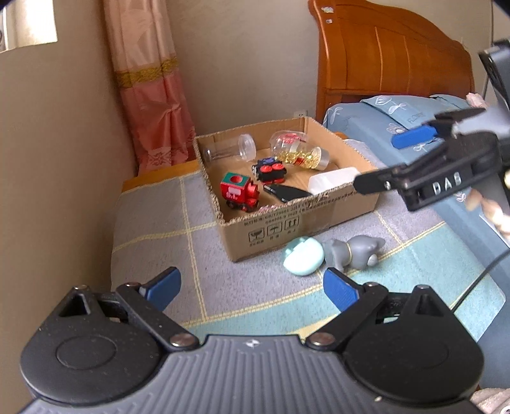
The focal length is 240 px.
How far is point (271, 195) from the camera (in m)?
0.376
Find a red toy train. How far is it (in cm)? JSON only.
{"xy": [239, 191], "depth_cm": 32.8}
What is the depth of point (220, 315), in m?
0.263
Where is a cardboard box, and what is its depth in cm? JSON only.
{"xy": [247, 235], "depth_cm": 28.3}
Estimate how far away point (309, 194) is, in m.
0.362
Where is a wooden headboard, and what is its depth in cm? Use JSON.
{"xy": [374, 49], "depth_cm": 91.5}
